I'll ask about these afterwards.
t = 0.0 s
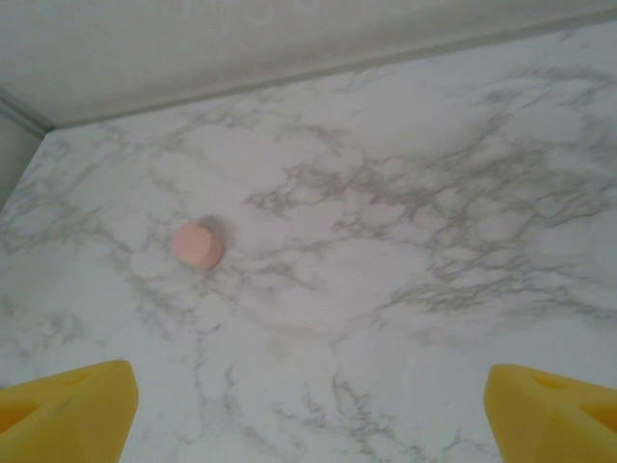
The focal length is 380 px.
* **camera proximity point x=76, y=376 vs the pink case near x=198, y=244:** point x=76, y=376
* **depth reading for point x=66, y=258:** 52.4 centimeters
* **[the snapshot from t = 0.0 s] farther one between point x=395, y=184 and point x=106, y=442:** point x=395, y=184
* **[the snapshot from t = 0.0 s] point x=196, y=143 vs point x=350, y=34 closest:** point x=350, y=34
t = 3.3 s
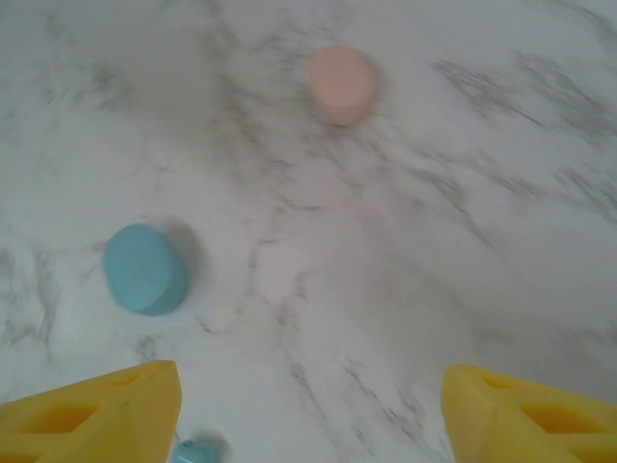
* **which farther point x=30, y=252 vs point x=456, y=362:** point x=30, y=252
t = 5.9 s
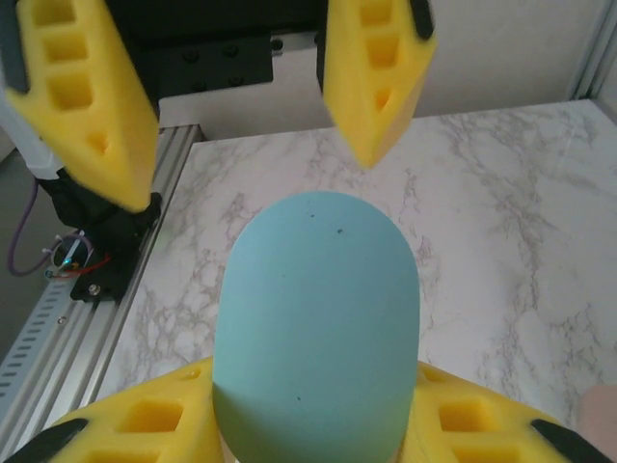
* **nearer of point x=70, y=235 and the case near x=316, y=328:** the case near x=316, y=328
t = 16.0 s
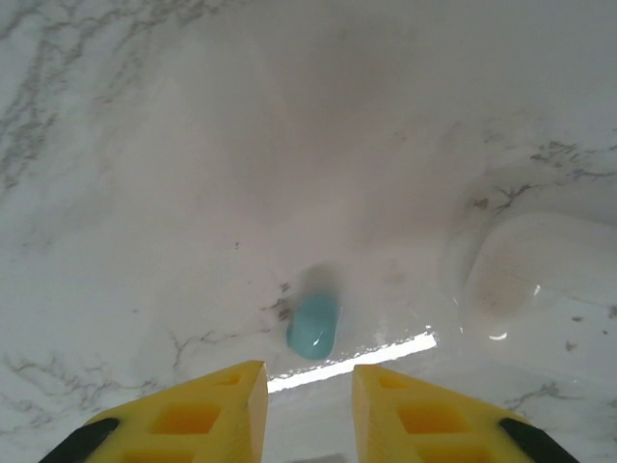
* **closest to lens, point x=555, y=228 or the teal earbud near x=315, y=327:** point x=555, y=228
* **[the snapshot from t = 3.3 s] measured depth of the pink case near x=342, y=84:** 24.9 centimeters
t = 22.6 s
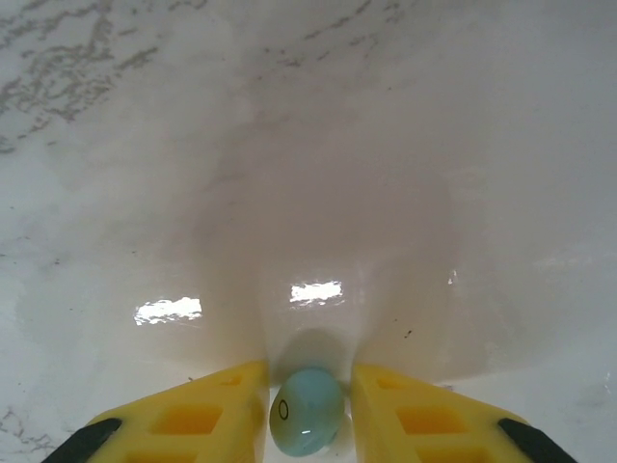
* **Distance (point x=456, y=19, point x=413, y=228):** 3.4 centimeters
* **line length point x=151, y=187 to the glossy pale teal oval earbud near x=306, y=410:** 5.7 centimeters
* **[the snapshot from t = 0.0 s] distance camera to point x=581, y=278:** 25.1 centimeters
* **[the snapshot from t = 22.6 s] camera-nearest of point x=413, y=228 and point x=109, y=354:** point x=413, y=228
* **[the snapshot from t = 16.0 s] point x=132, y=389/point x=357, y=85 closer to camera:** point x=357, y=85
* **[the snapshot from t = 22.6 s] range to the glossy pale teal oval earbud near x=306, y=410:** 8.4 centimeters
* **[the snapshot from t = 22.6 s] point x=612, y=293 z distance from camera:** 7.7 centimeters
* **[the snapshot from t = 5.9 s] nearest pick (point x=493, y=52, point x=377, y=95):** point x=377, y=95
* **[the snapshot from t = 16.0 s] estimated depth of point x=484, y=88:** 9.5 centimeters
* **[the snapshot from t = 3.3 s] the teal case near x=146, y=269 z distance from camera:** 22.2 centimeters
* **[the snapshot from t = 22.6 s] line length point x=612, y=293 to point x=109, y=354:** 11.3 centimeters
